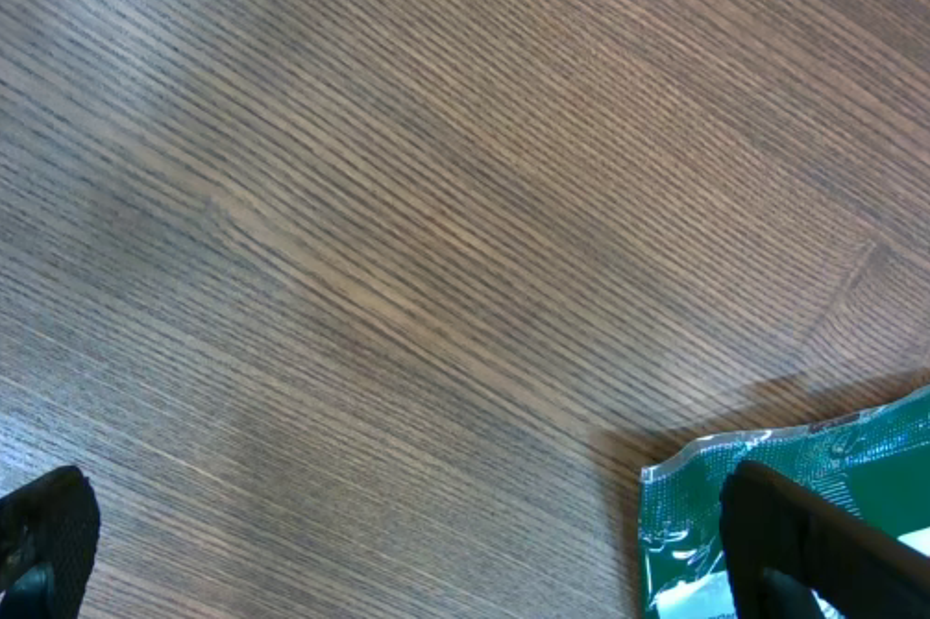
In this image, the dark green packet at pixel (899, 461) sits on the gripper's right.
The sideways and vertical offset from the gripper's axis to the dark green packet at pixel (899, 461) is 0.144 m right and 0.050 m down.
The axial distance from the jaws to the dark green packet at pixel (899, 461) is 0.063 m.
